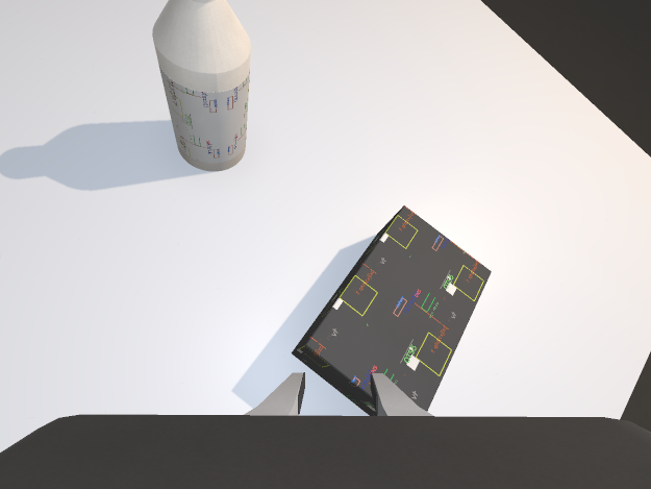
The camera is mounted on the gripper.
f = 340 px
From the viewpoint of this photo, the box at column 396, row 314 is 0.269 m away.
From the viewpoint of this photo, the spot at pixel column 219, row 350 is 0.289 m away.
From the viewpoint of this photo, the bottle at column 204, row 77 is 0.246 m away.
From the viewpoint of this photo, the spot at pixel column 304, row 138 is 0.399 m away.
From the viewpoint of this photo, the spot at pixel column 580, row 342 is 0.386 m away.
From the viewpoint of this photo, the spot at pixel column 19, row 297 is 0.268 m away.
